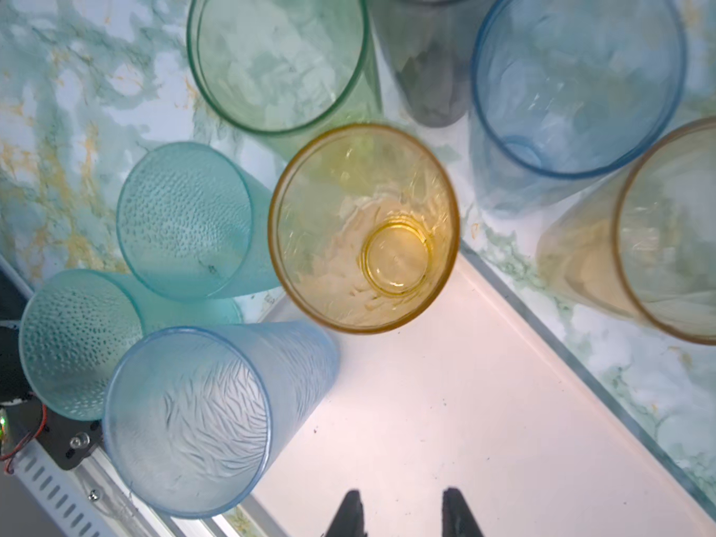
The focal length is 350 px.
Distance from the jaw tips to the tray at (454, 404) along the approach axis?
16.6 centimeters
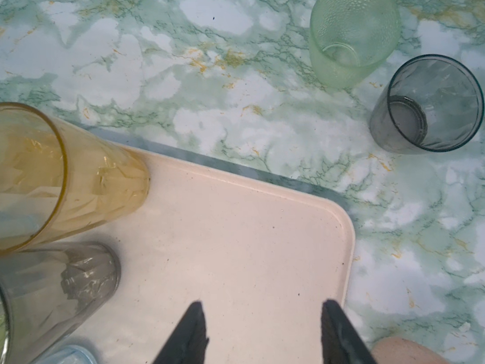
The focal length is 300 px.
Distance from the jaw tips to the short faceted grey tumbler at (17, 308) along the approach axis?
5.0 centimeters
